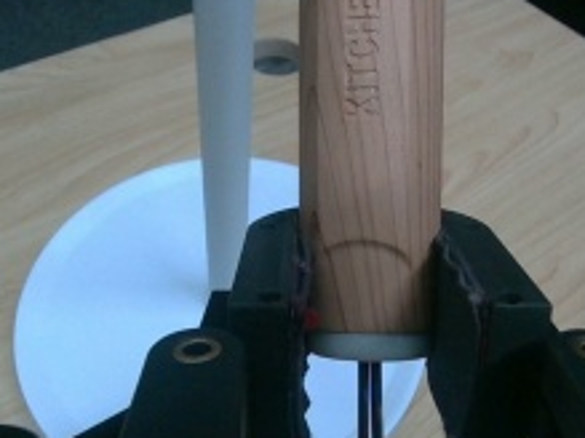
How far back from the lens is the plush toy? can't see any plush toy
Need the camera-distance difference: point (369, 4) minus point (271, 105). around -0.322 m
